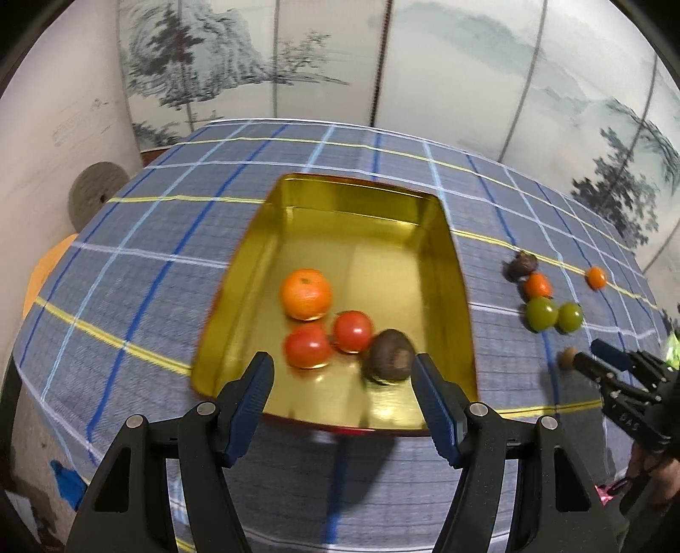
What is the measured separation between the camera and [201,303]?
0.213 metres

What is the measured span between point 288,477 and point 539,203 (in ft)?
1.995

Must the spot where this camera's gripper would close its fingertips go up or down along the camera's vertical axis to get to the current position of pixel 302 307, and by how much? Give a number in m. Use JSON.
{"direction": "up", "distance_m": 0.020}

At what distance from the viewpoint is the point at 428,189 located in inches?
14.21

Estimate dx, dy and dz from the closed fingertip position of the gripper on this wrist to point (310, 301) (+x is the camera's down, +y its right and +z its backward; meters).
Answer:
(-0.024, -0.022, -0.062)

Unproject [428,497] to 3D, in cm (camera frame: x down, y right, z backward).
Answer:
(14.8, 6.2, -13.2)

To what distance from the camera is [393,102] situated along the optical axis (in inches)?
27.76

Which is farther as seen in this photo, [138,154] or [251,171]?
[138,154]

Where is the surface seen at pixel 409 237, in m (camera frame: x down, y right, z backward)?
(-0.057, 0.078, -0.285)

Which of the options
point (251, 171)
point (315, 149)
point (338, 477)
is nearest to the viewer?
point (338, 477)

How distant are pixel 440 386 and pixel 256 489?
0.140m

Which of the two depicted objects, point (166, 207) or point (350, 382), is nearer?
point (350, 382)

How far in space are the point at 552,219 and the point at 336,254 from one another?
45.4 centimetres

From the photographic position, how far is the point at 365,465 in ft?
0.482

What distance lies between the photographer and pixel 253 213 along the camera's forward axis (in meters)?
0.292

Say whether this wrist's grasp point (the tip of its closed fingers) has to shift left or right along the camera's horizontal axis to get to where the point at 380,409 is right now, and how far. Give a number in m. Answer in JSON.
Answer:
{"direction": "right", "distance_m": 0.029}

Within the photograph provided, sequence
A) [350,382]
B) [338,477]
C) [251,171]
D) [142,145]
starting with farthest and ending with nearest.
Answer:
[142,145] → [251,171] → [350,382] → [338,477]

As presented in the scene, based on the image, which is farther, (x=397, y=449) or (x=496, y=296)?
(x=496, y=296)

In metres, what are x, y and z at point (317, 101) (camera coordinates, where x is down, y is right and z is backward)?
(-0.720, -0.087, -0.821)

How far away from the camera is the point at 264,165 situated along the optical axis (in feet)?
1.207

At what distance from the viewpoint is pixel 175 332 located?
0.633 ft

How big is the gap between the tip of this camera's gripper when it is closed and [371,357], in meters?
0.047

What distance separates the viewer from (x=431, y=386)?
0.287 feet

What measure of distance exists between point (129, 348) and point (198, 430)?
18.9cm

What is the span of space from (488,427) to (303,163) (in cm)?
40.7

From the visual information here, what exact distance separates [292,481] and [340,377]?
0.280ft

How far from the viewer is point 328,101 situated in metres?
0.803
